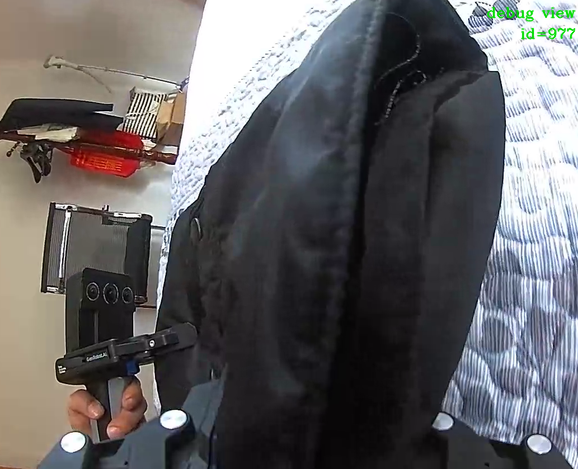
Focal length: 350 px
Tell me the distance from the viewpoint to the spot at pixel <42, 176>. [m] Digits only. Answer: 1.80
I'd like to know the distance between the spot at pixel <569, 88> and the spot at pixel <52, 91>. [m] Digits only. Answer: 2.67
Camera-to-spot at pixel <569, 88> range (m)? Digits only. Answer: 0.11
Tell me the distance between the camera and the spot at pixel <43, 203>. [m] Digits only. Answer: 1.81
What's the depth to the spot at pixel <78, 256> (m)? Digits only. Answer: 1.53
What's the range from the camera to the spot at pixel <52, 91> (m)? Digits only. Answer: 1.84
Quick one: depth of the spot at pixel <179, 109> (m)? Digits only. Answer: 2.20
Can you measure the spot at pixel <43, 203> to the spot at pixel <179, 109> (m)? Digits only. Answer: 1.11
